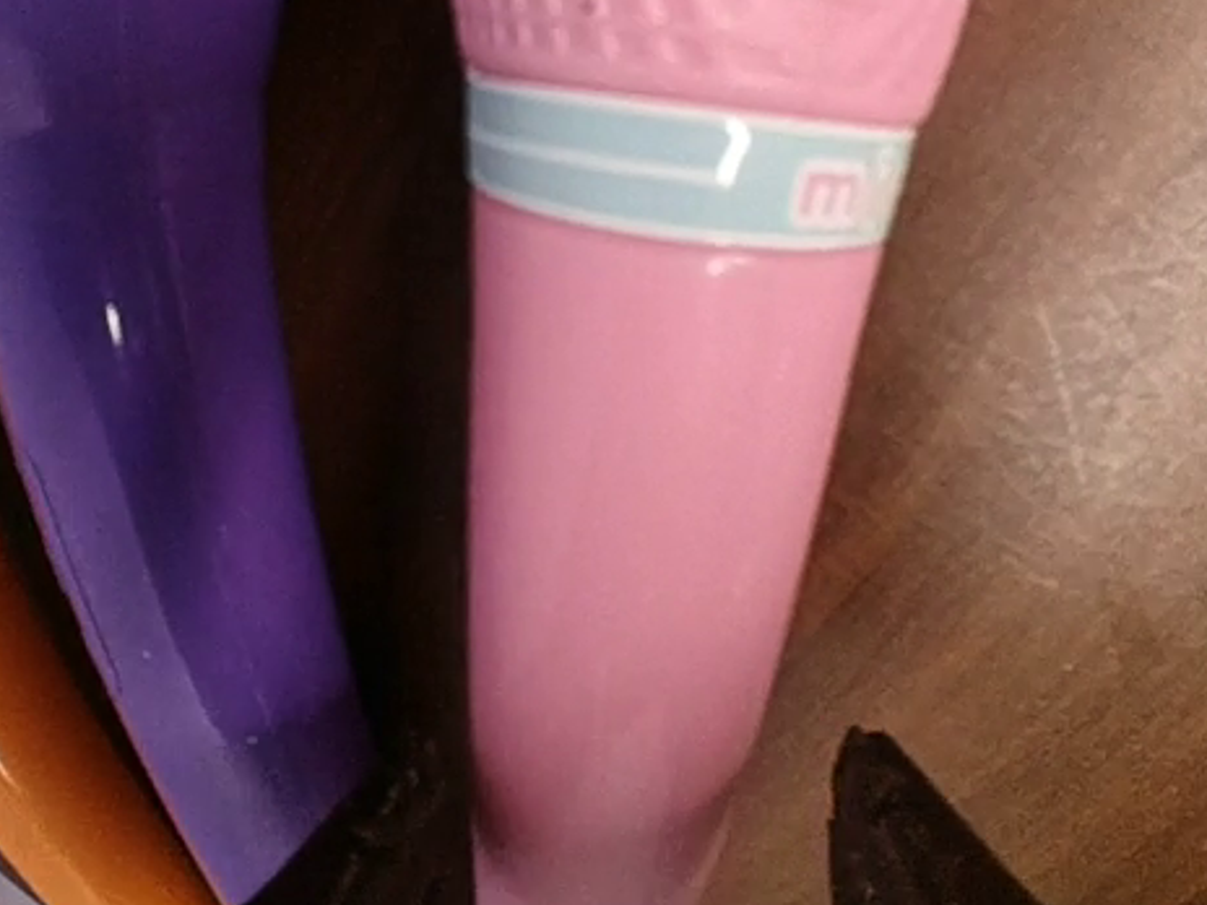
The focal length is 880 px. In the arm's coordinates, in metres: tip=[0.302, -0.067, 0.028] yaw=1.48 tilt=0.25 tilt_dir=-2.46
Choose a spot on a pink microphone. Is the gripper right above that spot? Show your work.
Pink microphone: pixel (690, 456)
Spot straight below the gripper: (643, 780)
Error right in the image ≈ 0.007 m
Error up in the image ≈ 0.049 m
Image right, in the arm's axes = (cos(yaw), sin(yaw)) = (cos(1.48), sin(1.48)) = (0.091, 0.996)
Image up, in the arm's axes = (-sin(yaw), cos(yaw)) = (-0.996, 0.091)
Move = error right · image right + error up · image up = 0.007 · (0.091, 0.996) + 0.049 · (-0.996, 0.091) = (-0.048, 0.011) m
New position = tip + move = (0.302, -0.067) + (-0.048, 0.011) = (0.254, -0.056) m
Length of the move = √((-0.048)² + 0.011²) = 0.049 m
Lined up (within 0.02 m)? 0.049 ≥ 0.02, so no
